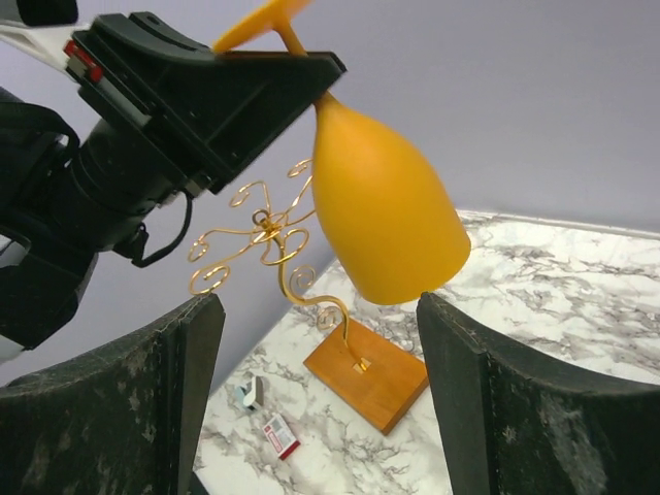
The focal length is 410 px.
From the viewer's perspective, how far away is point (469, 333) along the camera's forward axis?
99 mm

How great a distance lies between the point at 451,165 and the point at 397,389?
457 mm

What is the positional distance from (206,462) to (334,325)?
1.068 ft

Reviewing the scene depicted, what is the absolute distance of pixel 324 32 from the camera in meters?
0.771

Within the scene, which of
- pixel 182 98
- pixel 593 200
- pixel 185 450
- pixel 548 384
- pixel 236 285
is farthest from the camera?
pixel 236 285

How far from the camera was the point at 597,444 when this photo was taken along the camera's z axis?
0.051 meters

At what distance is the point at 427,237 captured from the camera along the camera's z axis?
22.0 centimetres

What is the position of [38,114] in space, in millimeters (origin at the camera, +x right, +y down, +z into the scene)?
(-175, -80, 237)

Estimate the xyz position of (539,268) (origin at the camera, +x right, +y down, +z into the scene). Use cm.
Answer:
(34.5, 3.0, 67.2)

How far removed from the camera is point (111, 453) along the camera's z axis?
0.076 m

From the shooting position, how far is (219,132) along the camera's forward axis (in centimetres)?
21.6

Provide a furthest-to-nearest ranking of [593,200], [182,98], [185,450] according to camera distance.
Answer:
[593,200]
[182,98]
[185,450]

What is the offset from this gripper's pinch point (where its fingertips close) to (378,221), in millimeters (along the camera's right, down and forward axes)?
(30, -35, 64)

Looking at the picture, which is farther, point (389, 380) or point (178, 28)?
point (178, 28)

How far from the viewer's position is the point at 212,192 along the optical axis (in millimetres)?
232

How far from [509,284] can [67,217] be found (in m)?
0.633

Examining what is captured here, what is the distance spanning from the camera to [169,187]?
0.806 feet

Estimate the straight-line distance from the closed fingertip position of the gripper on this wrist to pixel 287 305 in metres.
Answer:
0.791

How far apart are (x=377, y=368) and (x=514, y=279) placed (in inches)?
10.80

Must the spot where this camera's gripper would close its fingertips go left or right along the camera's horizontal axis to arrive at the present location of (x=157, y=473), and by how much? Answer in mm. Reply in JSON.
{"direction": "left", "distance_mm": 36}

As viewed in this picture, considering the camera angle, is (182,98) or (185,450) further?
(182,98)

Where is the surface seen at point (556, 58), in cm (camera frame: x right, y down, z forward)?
(30.1, -25.9, 53.9)

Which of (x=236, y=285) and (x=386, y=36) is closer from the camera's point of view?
(x=386, y=36)

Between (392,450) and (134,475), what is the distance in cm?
54.3

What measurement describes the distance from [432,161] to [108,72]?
72.7 centimetres

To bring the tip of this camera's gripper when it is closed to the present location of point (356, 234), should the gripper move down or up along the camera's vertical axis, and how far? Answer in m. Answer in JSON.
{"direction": "up", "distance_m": 0.028}

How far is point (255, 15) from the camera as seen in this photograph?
0.183 m
